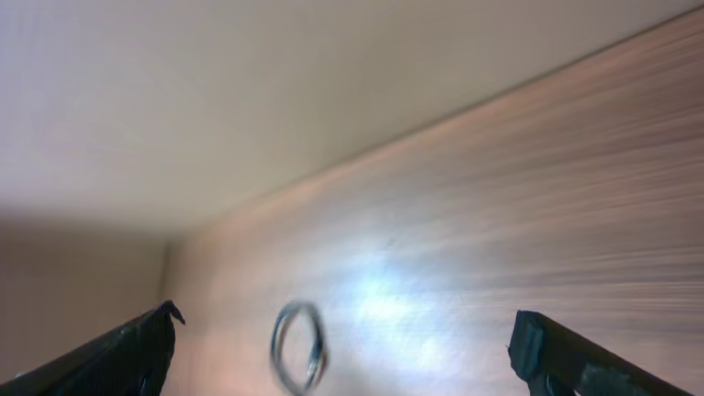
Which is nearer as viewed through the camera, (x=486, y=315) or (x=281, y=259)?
(x=486, y=315)

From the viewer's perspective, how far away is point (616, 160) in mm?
355

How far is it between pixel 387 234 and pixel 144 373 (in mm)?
458

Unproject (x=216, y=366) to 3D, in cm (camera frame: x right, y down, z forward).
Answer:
(-27.4, 35.2, 73.5)

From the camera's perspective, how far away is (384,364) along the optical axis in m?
0.471

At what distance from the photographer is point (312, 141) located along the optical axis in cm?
51.6

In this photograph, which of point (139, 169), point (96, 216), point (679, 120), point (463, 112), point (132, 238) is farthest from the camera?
point (132, 238)

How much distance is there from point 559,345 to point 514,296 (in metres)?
0.345

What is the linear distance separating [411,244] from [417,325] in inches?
4.14

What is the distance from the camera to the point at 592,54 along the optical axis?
0.382 metres

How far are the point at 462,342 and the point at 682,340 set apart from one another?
19.3 cm

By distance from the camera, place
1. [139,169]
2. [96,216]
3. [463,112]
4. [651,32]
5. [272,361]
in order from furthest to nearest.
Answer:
[96,216] > [272,361] > [139,169] > [463,112] > [651,32]

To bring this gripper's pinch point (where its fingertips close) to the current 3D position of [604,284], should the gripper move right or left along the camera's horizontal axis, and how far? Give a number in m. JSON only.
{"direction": "right", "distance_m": 0.243}

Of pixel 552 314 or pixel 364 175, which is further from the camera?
pixel 364 175

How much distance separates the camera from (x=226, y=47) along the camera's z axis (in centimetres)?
35.1

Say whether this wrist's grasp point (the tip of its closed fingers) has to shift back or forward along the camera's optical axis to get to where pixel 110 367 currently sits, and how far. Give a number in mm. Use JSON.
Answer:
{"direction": "back", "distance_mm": 25}

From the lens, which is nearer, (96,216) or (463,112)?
(463,112)

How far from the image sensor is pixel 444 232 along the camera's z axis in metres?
0.464

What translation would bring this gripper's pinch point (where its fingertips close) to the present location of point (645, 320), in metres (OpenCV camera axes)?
(0.260, 0.073, 0.214)

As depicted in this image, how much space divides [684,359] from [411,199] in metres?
0.317

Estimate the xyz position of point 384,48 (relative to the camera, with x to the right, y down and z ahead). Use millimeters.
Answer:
(36, -150, 360)

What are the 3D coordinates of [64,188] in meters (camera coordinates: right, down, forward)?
(-0.502, -0.015, 0.624)

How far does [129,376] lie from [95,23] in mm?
360

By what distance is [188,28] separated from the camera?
327mm

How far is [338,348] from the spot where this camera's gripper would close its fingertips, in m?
0.477

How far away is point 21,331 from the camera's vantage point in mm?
810

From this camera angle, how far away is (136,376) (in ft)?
0.263
